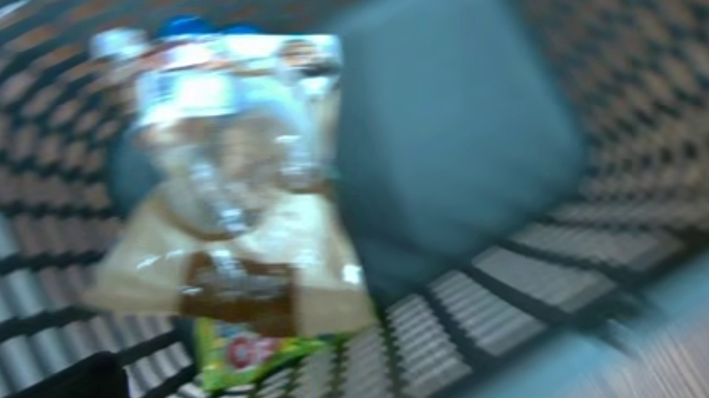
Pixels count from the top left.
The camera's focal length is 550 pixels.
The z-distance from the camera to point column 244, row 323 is 37.8 centimetres.
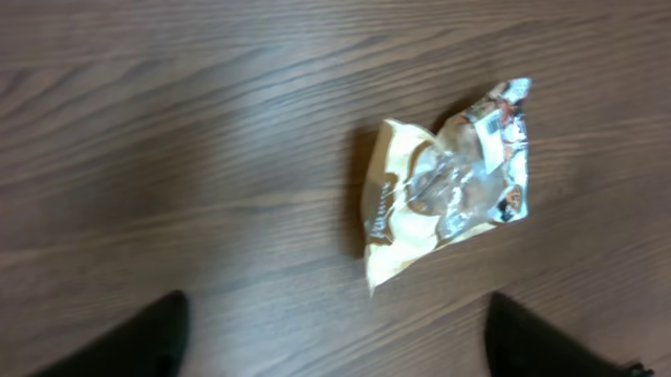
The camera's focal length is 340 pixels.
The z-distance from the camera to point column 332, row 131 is 30.3 centimetres.
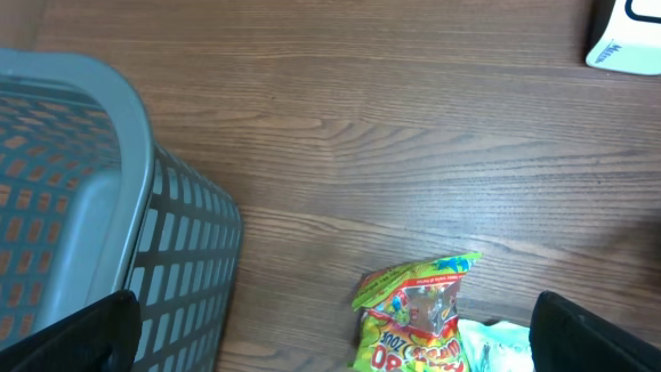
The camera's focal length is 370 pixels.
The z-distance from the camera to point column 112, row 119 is 20.0 centimetres.
